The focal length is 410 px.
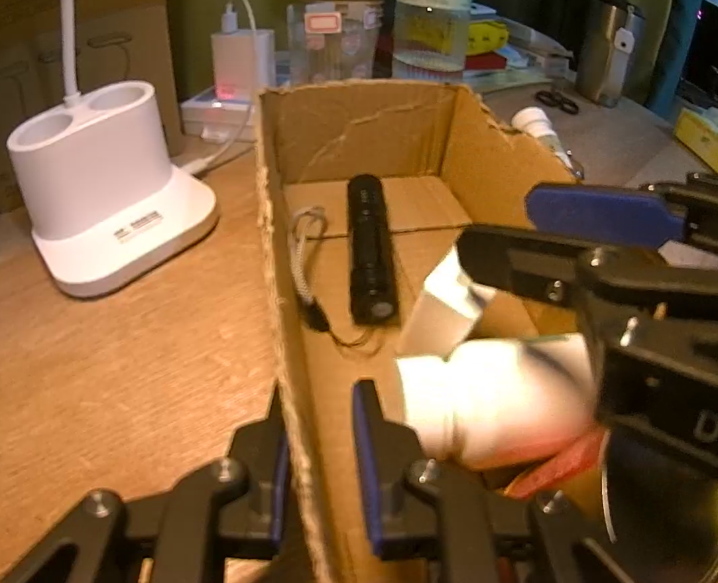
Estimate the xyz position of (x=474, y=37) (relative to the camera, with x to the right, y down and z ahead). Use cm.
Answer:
(14.2, -29.2, 40.0)

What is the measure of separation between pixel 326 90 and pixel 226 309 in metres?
0.131

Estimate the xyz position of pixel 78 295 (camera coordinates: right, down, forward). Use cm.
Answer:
(-13.6, 0.2, 16.7)

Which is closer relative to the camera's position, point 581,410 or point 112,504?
point 112,504

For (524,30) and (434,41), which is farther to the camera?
(524,30)

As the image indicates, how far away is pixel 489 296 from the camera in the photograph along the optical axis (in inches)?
5.32

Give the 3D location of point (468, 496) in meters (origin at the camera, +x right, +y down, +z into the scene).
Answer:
(0.022, 0.040, 0.071)

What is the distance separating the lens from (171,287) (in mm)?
182

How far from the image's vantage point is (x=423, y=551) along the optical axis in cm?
6.9

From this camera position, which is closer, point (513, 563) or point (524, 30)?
point (513, 563)

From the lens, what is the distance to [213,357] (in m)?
0.159

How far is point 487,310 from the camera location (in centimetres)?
18.8

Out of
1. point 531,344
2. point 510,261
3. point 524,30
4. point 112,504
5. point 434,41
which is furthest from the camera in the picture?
point 524,30

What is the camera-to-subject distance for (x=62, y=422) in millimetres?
126

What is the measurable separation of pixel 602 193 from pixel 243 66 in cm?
25.8

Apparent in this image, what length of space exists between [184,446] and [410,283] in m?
0.123

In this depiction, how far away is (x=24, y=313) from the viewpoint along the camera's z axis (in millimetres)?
158

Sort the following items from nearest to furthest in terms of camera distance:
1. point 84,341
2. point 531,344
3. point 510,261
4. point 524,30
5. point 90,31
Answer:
point 510,261
point 531,344
point 84,341
point 90,31
point 524,30

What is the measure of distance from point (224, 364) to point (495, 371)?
103 millimetres

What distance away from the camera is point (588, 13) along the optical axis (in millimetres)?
403

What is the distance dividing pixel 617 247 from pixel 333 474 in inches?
4.36

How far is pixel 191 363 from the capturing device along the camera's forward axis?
0.156 meters
